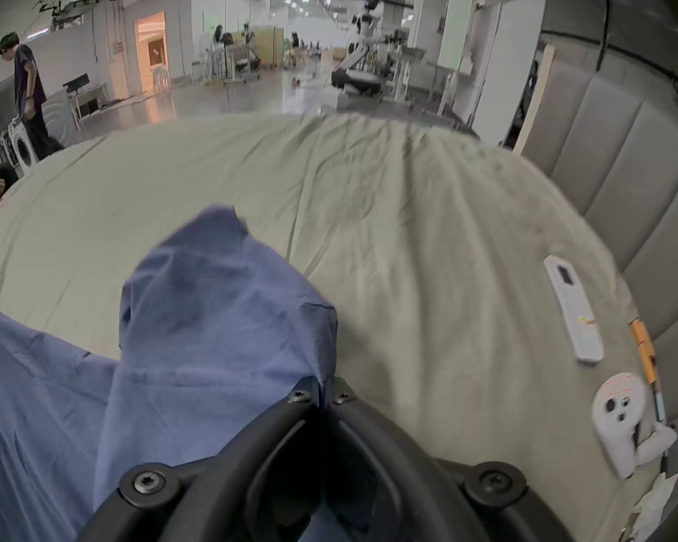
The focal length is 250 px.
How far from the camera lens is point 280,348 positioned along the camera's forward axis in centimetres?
14.5

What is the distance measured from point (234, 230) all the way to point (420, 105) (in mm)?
4020

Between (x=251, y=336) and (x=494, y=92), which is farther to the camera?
(x=494, y=92)

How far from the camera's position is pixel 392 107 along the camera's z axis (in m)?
2.716

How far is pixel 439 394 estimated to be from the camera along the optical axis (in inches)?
6.14

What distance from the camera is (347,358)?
0.168m

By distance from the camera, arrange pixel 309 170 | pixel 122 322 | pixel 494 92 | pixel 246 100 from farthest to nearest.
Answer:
pixel 246 100
pixel 494 92
pixel 309 170
pixel 122 322

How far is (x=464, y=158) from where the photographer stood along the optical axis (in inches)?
17.38

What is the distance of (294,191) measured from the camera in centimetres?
29.0

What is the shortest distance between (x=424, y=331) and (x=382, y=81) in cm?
379.6

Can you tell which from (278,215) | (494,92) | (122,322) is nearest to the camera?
(122,322)

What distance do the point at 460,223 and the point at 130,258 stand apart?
379 mm

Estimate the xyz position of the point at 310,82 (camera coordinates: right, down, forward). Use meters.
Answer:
(-0.434, -3.271, 3.495)

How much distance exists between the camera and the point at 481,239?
0.272 metres

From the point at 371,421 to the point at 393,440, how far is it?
0.012 m

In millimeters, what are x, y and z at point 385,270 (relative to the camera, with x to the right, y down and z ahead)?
(42, 0, 223)

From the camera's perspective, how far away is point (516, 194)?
0.377 metres

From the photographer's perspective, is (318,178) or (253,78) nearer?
(318,178)

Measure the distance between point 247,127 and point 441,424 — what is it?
1.847ft

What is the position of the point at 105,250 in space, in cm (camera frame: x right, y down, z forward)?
(-26.4, -2.5, 19.9)

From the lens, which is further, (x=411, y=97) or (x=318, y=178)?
(x=411, y=97)

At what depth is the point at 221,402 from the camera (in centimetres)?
12.8

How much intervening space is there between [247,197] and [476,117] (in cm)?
311.1
